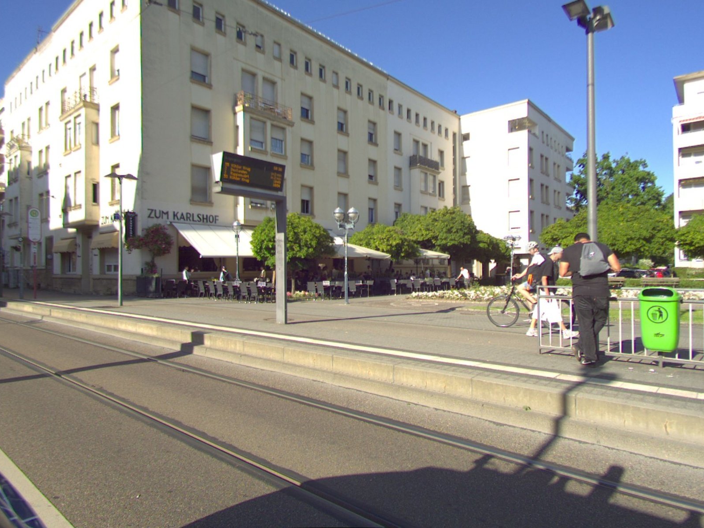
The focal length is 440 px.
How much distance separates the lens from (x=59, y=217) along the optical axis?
3004 centimetres

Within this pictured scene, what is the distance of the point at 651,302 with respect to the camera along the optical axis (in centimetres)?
515

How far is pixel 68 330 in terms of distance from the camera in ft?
36.9

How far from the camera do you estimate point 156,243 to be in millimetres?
22035

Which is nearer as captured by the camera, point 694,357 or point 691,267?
point 694,357

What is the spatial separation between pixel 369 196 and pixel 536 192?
21.2 meters

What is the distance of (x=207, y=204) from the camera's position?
25.3m

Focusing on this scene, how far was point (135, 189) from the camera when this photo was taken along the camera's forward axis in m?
22.8

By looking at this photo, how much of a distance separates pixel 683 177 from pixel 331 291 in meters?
36.6

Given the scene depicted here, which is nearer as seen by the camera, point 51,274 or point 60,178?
point 60,178

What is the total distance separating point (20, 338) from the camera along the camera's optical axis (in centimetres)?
998

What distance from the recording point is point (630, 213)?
1185 inches

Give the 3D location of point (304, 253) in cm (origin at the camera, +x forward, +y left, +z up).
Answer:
(2079, 227, 49)

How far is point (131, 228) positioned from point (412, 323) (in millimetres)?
17736

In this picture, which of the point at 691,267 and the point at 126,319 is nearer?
the point at 126,319

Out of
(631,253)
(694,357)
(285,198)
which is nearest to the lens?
(694,357)

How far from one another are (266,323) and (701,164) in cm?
4397

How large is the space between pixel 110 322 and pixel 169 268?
44.5ft

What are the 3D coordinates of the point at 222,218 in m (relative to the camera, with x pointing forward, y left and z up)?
(26.20, 7.75, 2.67)

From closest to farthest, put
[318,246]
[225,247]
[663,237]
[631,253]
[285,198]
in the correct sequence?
[285,198]
[318,246]
[225,247]
[663,237]
[631,253]

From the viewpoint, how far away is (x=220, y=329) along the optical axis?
29.1 ft

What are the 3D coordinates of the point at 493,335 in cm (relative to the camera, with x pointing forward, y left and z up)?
(837, -268, -132)

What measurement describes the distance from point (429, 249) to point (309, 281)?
49.1 ft
